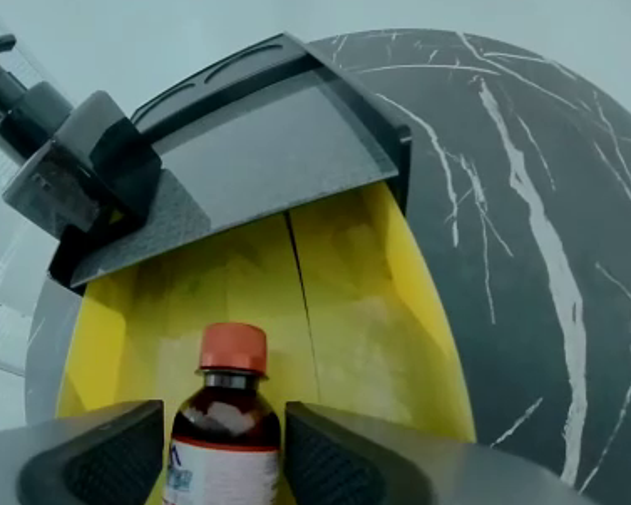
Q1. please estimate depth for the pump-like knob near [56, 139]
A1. 69 millimeters

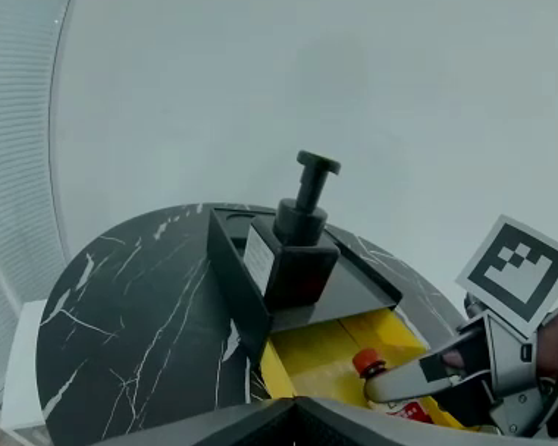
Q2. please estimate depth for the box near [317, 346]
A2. 233 millimeters

